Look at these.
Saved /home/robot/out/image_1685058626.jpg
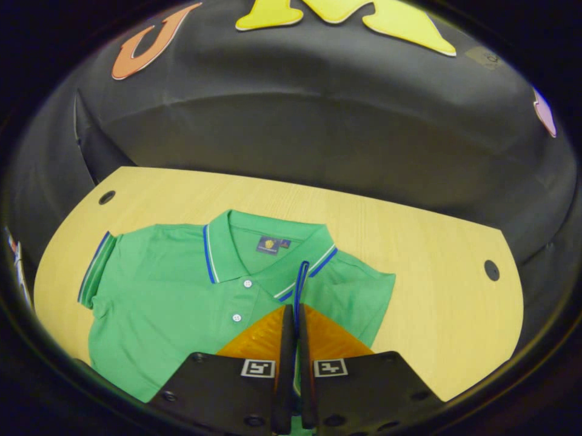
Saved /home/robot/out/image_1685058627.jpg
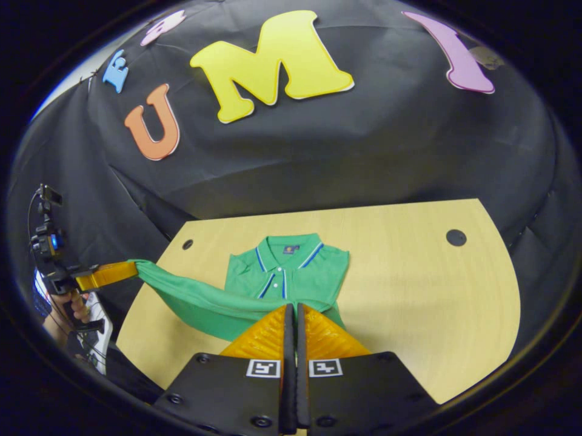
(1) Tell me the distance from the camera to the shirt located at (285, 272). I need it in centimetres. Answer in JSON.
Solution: {"value_cm": 43.0}
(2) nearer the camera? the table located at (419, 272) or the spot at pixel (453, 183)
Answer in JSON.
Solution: {"value": "table located at (419, 272)"}
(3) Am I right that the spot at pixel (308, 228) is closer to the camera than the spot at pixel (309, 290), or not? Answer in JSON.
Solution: {"value": false}
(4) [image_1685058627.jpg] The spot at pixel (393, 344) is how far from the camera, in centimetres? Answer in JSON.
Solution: {"value_cm": 22.7}
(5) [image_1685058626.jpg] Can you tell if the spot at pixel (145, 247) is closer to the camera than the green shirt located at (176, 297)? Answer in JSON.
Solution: {"value": false}
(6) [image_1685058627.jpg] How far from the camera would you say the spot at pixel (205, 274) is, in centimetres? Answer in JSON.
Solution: {"value_cm": 50.5}
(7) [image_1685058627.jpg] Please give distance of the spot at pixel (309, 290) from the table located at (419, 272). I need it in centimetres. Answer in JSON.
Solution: {"value_cm": 23.0}
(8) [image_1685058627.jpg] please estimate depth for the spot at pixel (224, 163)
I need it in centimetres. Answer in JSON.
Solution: {"value_cm": 53.7}
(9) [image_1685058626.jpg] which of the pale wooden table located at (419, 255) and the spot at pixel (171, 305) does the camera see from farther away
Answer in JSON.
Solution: {"value": "pale wooden table located at (419, 255)"}
